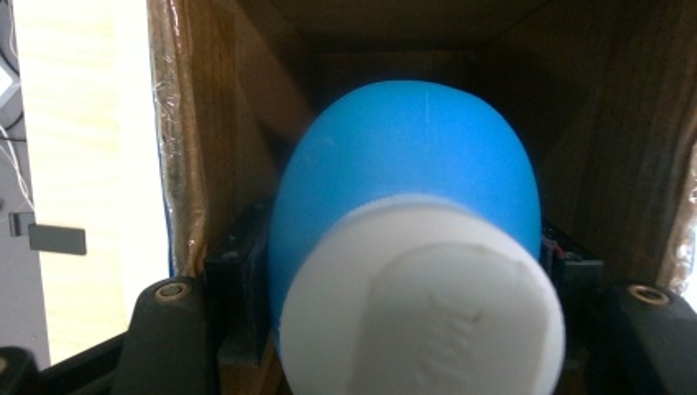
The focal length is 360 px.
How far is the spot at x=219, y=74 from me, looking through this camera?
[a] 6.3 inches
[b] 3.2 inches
b

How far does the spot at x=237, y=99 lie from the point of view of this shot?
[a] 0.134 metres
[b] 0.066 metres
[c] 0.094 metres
c

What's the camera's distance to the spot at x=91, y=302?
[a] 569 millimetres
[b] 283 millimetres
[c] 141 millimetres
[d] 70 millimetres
b

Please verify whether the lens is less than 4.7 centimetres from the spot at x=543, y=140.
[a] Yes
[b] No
b

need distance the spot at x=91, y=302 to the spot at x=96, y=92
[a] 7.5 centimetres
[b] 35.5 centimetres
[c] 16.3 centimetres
c

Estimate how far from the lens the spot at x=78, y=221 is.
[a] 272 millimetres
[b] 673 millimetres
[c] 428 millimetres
a

